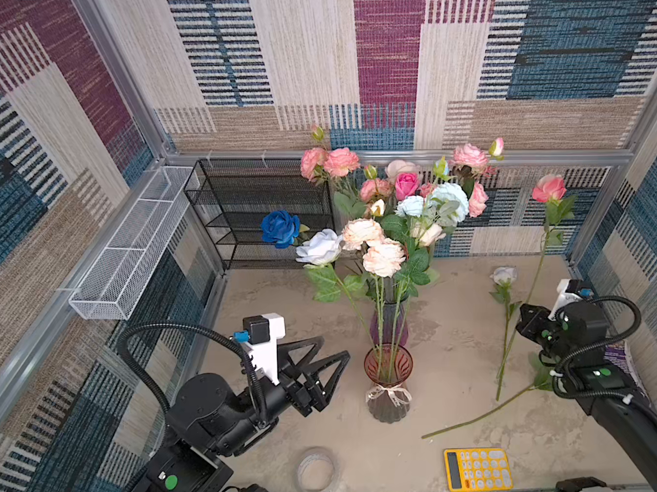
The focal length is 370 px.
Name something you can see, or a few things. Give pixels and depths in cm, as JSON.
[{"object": "clear tape roll", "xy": [311, 453], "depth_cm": 80.1}]
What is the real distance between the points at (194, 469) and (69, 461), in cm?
42.0
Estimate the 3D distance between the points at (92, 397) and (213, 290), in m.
0.554
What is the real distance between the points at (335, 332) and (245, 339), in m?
0.583
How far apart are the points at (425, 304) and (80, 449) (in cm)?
85.4
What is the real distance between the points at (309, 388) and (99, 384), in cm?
52.9
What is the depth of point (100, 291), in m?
0.699
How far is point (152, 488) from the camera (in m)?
0.425
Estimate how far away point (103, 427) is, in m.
0.741
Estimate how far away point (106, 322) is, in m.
0.756
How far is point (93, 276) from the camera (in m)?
0.683
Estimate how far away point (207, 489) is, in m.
0.429
